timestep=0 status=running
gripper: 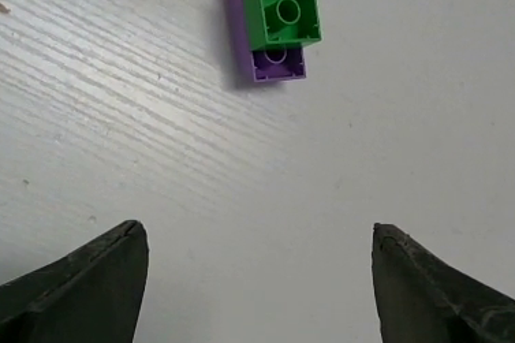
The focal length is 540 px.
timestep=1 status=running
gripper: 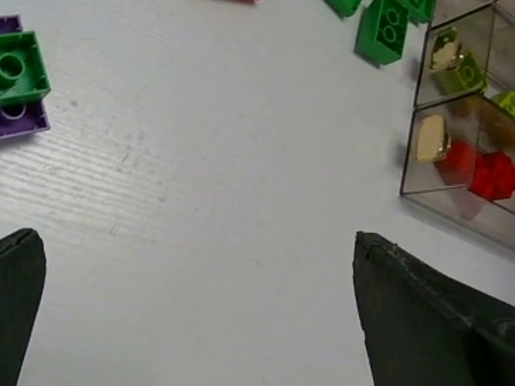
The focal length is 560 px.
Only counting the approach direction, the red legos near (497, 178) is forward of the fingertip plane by 23.4cm.
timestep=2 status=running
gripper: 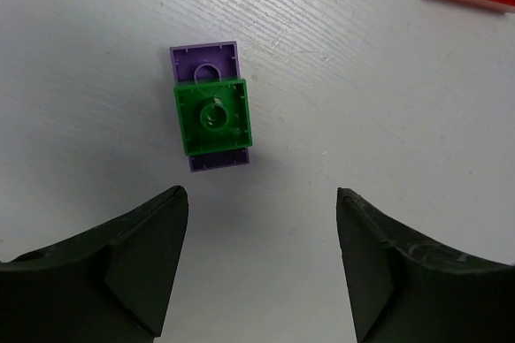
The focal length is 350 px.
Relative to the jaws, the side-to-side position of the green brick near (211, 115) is 2.3cm left.
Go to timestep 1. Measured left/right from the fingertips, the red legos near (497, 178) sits 25.3cm right.
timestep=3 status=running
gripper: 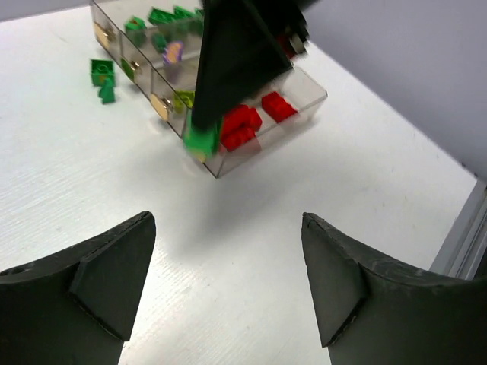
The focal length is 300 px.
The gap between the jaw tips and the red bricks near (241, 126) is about 31.0cm.
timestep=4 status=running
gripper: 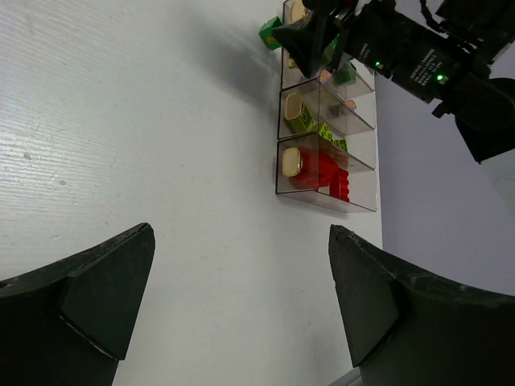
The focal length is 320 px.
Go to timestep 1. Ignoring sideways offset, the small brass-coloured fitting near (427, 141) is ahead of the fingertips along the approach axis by 21.5cm.
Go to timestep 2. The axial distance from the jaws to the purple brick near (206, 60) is 6.1cm.
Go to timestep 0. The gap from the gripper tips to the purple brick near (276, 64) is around 15.6cm.
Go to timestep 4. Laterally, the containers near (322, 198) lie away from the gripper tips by 10.9cm right.
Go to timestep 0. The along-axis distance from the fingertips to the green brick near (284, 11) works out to 15.2cm.
